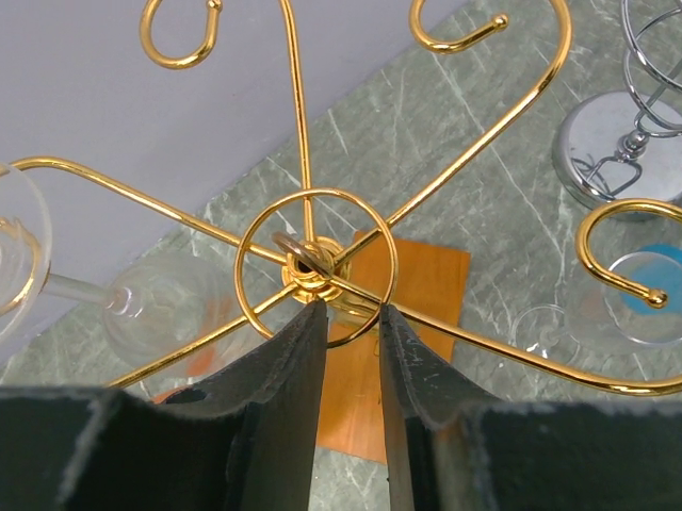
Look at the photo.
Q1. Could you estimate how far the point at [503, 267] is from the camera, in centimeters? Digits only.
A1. 46.6

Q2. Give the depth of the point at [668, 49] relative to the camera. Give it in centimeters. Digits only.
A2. 50.8

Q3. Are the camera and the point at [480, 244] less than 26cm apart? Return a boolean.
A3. False

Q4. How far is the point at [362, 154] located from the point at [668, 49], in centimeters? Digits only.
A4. 37.8

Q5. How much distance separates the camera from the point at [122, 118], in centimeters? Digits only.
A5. 39.4

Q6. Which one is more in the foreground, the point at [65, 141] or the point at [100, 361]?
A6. point at [65, 141]

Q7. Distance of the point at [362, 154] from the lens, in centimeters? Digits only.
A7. 52.5

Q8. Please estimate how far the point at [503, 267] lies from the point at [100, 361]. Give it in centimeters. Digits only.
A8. 43.5

